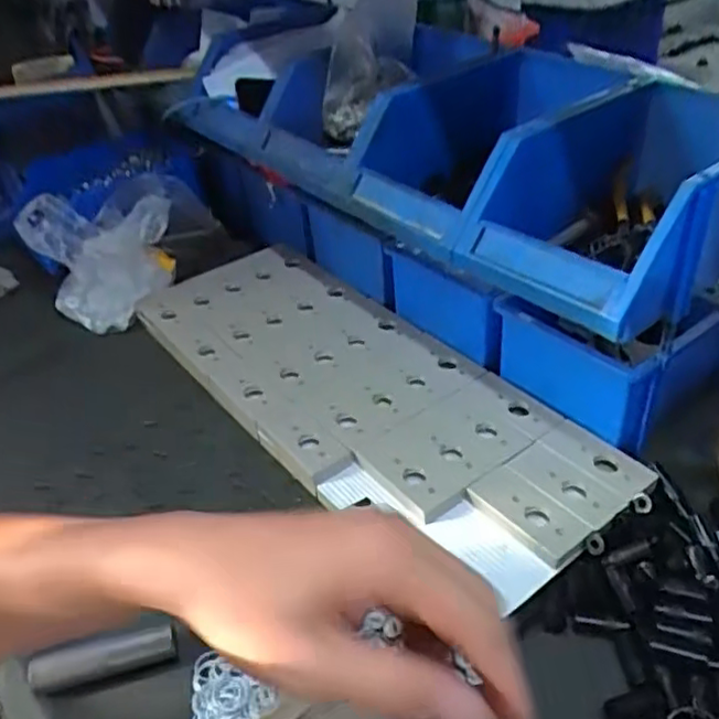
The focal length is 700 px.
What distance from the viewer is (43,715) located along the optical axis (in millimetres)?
460

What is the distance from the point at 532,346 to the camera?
65.4cm

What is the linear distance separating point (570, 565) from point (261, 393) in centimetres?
32.5

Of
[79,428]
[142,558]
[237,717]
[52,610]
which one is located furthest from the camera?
[79,428]

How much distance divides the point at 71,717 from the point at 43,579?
204 millimetres

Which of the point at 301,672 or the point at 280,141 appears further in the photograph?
the point at 280,141

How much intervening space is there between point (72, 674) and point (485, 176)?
478 mm

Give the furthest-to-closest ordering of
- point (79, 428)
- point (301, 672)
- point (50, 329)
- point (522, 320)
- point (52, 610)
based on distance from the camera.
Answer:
point (50, 329)
point (79, 428)
point (522, 320)
point (52, 610)
point (301, 672)

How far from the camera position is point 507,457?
1.959 ft

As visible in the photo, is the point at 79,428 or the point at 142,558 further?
the point at 79,428

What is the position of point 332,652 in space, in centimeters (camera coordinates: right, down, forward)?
(-1.0, 10.9, 26.0)

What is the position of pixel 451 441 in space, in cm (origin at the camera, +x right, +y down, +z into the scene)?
(8.1, 7.2, 61.5)

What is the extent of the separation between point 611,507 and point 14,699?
1.468 feet

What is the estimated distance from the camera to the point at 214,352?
740 mm

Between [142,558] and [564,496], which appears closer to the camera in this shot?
[142,558]

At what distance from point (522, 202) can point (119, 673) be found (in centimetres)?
48.8

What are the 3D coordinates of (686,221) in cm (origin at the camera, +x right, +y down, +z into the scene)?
(22.1, -9.3, 47.3)

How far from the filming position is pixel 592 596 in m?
0.496

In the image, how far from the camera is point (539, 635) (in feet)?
1.594

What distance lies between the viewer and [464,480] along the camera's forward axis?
22.77 inches

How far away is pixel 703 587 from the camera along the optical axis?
0.485 meters

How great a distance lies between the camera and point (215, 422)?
672 millimetres

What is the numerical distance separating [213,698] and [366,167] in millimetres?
463
